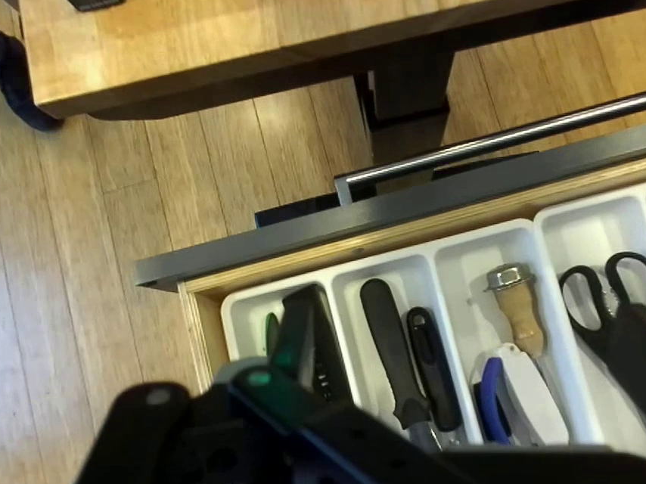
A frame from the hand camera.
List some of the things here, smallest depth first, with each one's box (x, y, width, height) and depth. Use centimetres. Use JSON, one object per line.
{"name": "black handled knife", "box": [360, 279, 79, 172], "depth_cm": 47.9}
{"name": "wooden handled tool", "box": [487, 263, 58, 96], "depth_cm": 48.0}

